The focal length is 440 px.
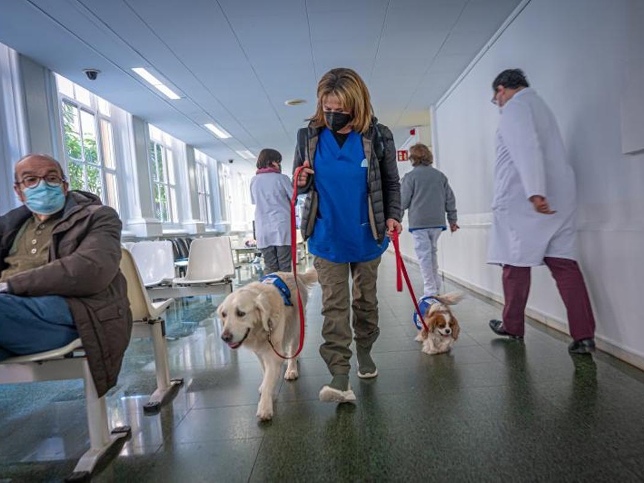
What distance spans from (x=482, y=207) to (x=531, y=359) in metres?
2.65

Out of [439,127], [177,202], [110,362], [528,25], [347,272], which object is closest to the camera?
[110,362]

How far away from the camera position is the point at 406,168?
1150cm

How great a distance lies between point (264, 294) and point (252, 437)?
67cm

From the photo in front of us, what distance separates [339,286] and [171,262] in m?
2.64

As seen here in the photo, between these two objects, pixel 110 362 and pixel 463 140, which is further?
pixel 463 140

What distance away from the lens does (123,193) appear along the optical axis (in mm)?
8222

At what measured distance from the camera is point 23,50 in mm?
4992

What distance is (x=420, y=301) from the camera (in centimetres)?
336

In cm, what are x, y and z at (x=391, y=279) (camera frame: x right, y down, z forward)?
(116, 63, 719)

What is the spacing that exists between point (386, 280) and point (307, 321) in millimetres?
2927

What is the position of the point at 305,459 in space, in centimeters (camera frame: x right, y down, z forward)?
(-6, 84, 168)

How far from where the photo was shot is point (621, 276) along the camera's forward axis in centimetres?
246

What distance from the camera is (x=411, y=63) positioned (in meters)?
5.66

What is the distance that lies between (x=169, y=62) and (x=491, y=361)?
4.93 m

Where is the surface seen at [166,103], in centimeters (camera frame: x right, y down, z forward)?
(-256, -228, 727)

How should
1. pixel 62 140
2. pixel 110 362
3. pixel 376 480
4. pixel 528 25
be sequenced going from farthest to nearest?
pixel 62 140
pixel 528 25
pixel 110 362
pixel 376 480

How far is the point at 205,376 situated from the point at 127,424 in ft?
2.36

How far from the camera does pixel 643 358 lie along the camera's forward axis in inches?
90.4

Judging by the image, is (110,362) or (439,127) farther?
(439,127)

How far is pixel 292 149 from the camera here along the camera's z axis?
478 inches

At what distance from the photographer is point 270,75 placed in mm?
6025

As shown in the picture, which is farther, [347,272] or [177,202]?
[177,202]
